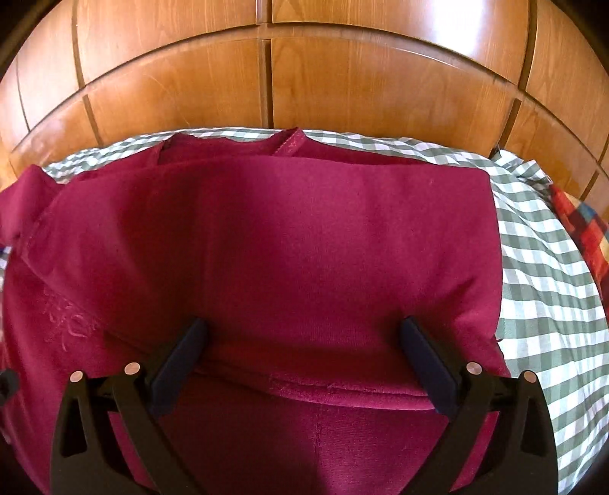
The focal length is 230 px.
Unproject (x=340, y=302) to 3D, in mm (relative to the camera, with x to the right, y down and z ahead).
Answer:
(16, 22, 103)

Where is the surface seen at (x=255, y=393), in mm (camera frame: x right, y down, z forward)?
(-20, 58, 84)

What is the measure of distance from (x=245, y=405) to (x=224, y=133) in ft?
0.854

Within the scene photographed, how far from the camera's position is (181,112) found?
286 millimetres

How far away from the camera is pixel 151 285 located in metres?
0.105

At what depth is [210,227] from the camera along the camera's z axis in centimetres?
11.6

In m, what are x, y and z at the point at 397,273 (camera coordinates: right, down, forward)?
(0.046, 0.009, 0.109)

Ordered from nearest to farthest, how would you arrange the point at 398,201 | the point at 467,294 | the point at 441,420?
1. the point at 441,420
2. the point at 467,294
3. the point at 398,201

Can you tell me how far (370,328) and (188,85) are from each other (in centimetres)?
37.9

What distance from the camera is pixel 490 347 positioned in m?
0.089

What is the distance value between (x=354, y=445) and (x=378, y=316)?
6.0 centimetres

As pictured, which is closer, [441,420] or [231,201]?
[441,420]

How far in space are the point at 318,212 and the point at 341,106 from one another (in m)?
0.241

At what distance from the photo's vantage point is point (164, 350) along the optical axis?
72mm

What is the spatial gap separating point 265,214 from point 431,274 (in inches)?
3.56

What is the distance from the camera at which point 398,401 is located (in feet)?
0.259

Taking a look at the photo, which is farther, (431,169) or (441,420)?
(431,169)

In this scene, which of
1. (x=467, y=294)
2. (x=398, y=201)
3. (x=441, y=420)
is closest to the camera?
(x=441, y=420)

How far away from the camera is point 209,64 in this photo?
22.8cm

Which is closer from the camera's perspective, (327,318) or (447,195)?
(327,318)

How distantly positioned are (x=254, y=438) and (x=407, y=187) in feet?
0.497

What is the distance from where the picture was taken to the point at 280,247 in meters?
0.113

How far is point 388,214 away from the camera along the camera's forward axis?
120 millimetres
